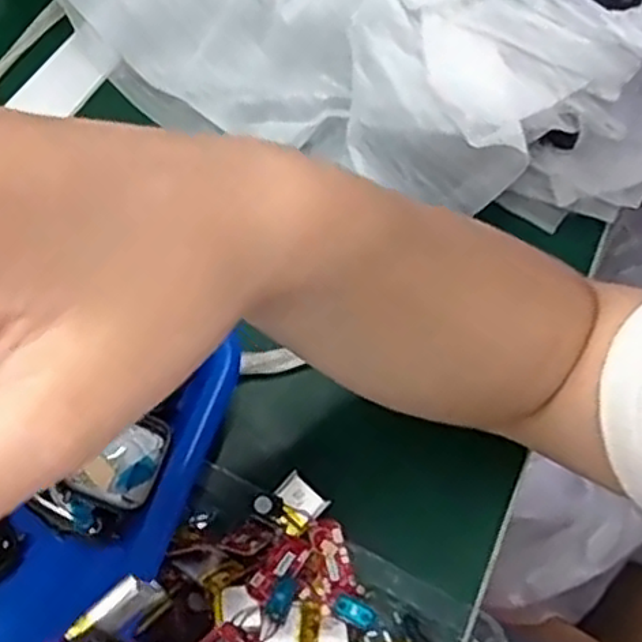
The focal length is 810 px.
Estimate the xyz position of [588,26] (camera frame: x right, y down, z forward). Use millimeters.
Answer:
(107, -122, 352)

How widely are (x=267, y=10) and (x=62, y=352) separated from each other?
1.099 ft

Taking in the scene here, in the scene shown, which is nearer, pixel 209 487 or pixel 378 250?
pixel 378 250

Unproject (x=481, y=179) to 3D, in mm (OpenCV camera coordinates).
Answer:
(69, -65, 380)

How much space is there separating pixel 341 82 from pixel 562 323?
0.593 feet

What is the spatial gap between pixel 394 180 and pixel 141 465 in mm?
182

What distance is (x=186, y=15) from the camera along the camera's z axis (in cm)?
42.0

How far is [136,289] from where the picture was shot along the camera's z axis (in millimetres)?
141

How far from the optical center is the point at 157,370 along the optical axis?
14.2 cm

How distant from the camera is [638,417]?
295 mm

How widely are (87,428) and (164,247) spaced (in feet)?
0.119

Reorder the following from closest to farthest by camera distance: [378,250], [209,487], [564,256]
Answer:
[378,250] < [209,487] < [564,256]

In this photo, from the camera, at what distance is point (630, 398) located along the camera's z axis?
0.296 m

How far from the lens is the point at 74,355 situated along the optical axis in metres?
0.131

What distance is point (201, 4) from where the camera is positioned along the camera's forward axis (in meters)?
0.420

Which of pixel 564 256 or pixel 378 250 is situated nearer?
pixel 378 250

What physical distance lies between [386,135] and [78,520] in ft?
0.727

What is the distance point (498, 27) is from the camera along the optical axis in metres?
0.364

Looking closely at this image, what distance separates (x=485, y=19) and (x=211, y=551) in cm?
25.3

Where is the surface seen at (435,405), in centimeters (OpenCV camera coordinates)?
(3.9, 3.0, 30.9)

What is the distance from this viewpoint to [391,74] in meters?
0.377

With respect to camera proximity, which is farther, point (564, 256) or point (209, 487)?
point (564, 256)

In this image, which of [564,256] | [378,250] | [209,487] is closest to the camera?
[378,250]
